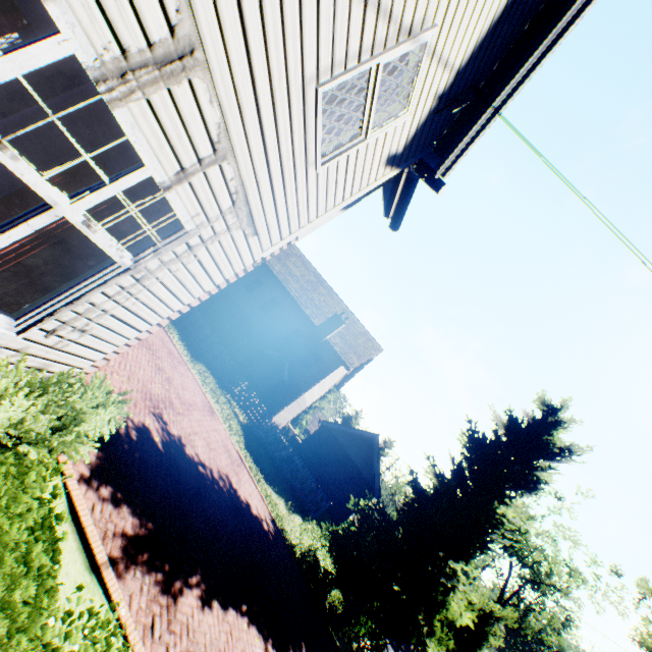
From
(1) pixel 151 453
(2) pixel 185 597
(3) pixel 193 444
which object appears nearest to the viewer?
(2) pixel 185 597

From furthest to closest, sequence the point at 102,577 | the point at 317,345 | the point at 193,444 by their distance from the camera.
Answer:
the point at 317,345
the point at 193,444
the point at 102,577

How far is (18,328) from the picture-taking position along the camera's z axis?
317cm

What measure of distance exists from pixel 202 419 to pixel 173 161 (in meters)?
10.7

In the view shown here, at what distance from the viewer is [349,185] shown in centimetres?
488

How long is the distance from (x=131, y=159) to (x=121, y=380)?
486cm

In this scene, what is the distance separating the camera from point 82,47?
1860 millimetres

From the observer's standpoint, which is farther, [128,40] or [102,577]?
[102,577]

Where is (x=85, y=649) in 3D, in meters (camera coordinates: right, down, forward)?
(-2.41, 3.24, 3.26)

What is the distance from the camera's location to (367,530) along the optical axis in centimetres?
1480

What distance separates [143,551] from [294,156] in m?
6.07

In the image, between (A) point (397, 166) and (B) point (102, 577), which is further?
(A) point (397, 166)

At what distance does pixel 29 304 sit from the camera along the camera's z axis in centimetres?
341

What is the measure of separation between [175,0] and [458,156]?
473 cm

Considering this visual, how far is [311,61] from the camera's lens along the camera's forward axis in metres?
2.86

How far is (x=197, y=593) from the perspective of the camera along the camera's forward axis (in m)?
5.71

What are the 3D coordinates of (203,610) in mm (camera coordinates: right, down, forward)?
(-2111, 4896, 5605)

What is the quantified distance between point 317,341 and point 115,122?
1711 cm

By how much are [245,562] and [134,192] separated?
8.94m

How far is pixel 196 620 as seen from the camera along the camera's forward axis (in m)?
5.29

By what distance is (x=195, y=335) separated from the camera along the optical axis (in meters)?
21.0

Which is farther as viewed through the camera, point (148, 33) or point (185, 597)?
point (185, 597)

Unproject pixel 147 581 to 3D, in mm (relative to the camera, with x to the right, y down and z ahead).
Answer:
(-2607, 3721, 4754)
